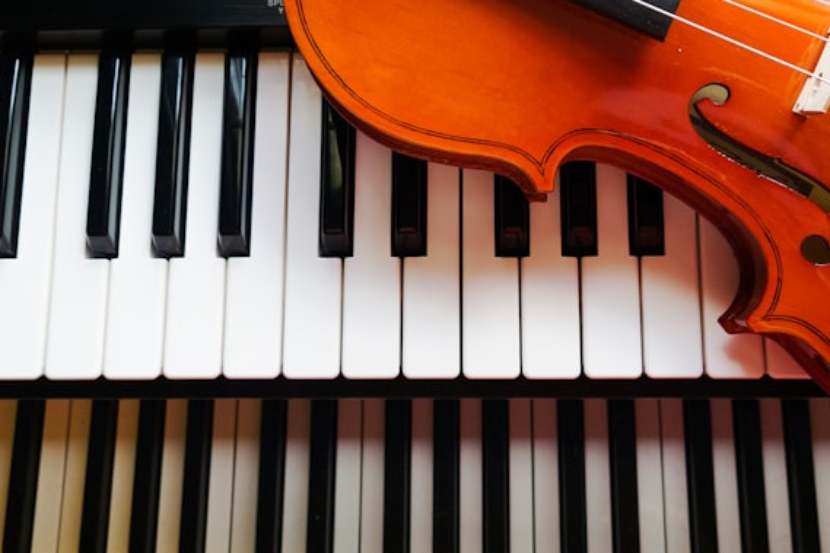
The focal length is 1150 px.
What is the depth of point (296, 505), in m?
0.466
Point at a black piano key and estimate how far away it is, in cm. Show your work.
Position in the image: (238, 149)
Endpoints: (229, 257), (244, 38)
Size in the image = √((244 − 229)² + (257 − 38)²) = 220 px
Real size ≈ 8.4 cm
Depth = focal length × real size / size in the image = 1150 × 8.4 / 220 = 43.9 cm
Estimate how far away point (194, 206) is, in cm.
44.2
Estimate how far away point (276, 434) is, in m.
0.468
